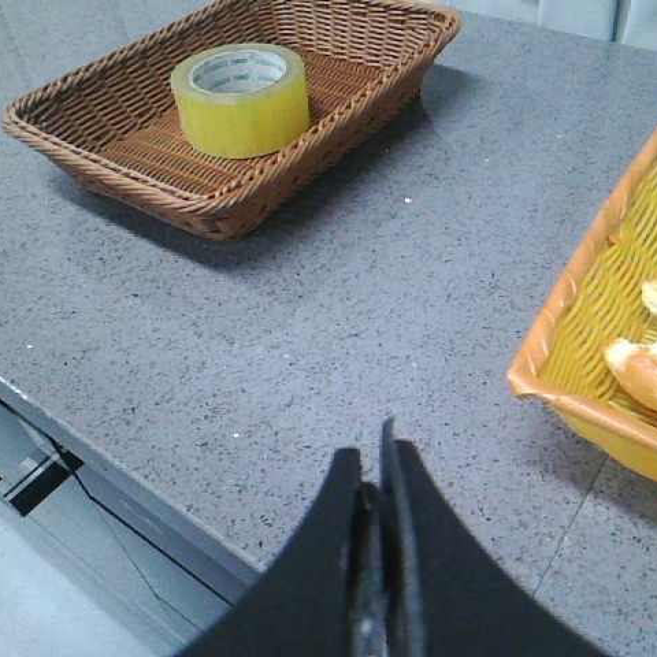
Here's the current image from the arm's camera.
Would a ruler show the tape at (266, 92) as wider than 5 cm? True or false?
true
